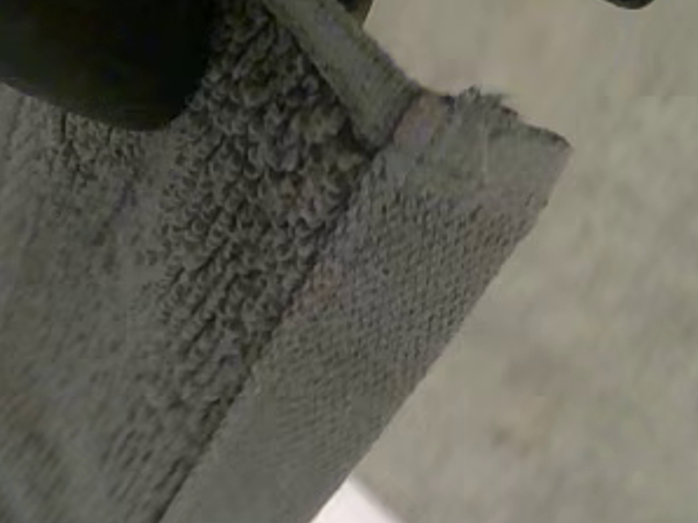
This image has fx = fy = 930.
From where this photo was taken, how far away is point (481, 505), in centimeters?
The range from the camera to point (481, 505) is 71.0 centimeters.
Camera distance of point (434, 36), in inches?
Along the camera's viewing axis, point (434, 36) is 27.0 inches out.
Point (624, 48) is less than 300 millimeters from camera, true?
No.
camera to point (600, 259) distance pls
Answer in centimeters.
Point (600, 259) appears at a camera distance of 66.9 centimeters.
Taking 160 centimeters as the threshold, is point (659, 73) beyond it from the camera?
No.
